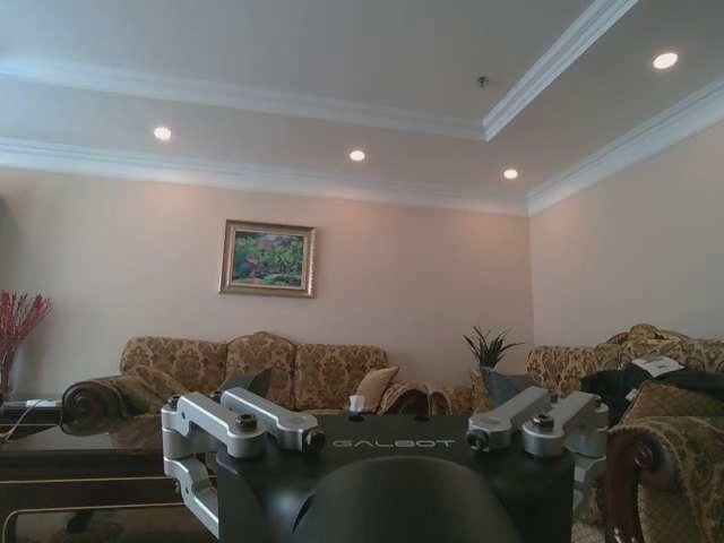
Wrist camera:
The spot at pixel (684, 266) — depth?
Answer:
2.77 metres
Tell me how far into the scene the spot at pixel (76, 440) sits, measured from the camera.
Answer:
1.63 metres
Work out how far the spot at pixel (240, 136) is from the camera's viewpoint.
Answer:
3.38 metres
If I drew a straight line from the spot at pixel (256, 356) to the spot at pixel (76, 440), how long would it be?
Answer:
1.76 metres
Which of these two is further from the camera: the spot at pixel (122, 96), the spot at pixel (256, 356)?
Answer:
The spot at pixel (256, 356)
